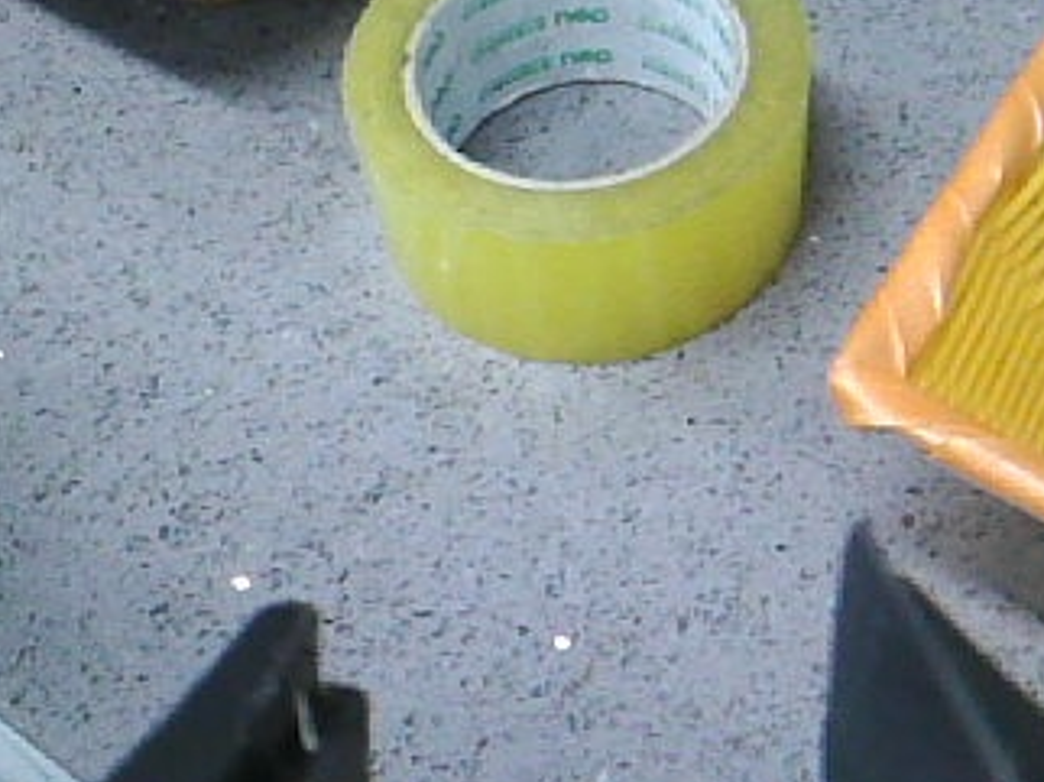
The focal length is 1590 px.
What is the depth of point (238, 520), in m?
0.364
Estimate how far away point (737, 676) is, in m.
0.331
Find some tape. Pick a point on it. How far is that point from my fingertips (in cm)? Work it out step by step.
Where the fingertips would meet: at (594, 709), depth ≈ 11.7 cm
Tape: at (611, 267), depth ≈ 35.2 cm
Ahead = object depth - fingertip depth = 35.2 - 11.7 = 23.5 cm
Right of the fingertips ≈ 1.0 cm
Down from the fingertips ≈ -3.3 cm
Distance = √(ahead² + right² + down²) = √(23.5² + 1.0² + (-3.3)²) = 23.8 cm
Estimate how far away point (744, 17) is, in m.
0.380
